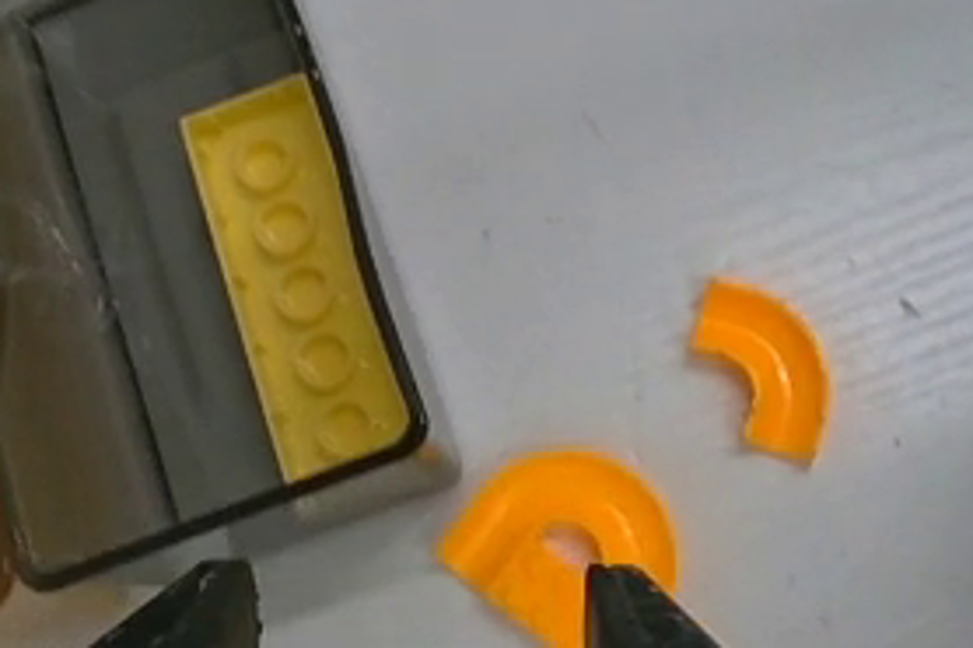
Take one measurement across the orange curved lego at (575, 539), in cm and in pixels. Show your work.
Physical size ≈ 4.0 cm
Opposite edges: (512, 617), (632, 470)
Size in the image = √((632 − 512)² + (617 − 470)²) = 190 px
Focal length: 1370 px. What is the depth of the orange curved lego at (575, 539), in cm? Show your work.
Distance from the camera = focal length × physical size ÷ size in the image = 1370 × 4.0 ÷ 190 = 28.8 cm
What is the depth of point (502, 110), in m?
0.315
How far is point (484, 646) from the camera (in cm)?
29.6
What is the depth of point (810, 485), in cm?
29.0
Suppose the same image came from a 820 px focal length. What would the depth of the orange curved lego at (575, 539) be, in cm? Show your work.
Distance from the camera = focal length × physical size ÷ size in the image = 820 × 4.0 ÷ 190 = 17.3 cm
